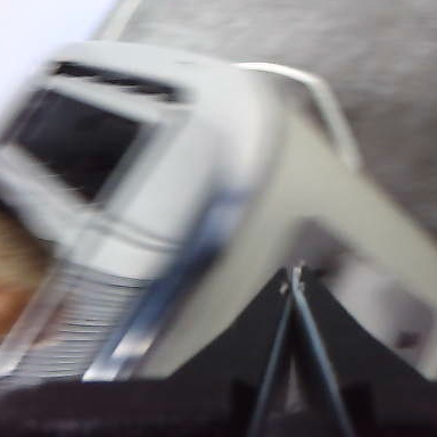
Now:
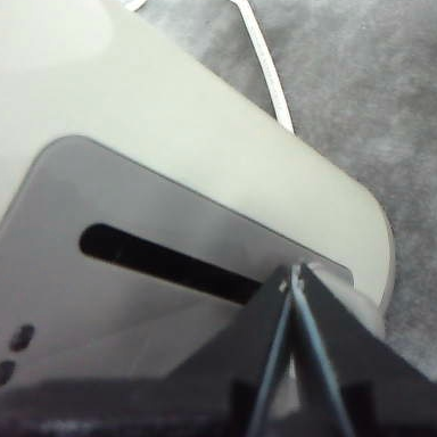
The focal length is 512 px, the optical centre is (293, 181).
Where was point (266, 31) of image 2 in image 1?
[341, 110]
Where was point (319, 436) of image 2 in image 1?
on the gripper
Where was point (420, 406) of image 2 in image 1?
on the gripper
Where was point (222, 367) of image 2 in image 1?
on the gripper
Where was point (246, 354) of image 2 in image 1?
on the gripper
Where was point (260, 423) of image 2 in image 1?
on the gripper
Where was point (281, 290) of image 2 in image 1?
on the gripper
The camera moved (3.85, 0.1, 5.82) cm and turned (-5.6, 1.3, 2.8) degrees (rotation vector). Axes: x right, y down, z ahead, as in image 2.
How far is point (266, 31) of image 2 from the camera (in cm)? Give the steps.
Same point in image 1: (341, 110)
Lens distortion: small
Without the rotation = (341, 110) rotated by (5.6, -1.3, -2.8) degrees = (325, 56)
Shift in x = 325 - 266 = 59 px
Pixels from centre = 325 - 293 = 32 px
Depth = (focal length × move right - pixels from centre × move ahead) / shift = (512 × 3.85 - 32 × 5.82) / 59 = (1971.2 - 186.24) / 59 = 1784.96 / 59 = 30.3 cm
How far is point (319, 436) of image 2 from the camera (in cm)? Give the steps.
Same point in image 1: it moves with the camera, so can't triangulate
Depth by eye ≈ 9.5 cm
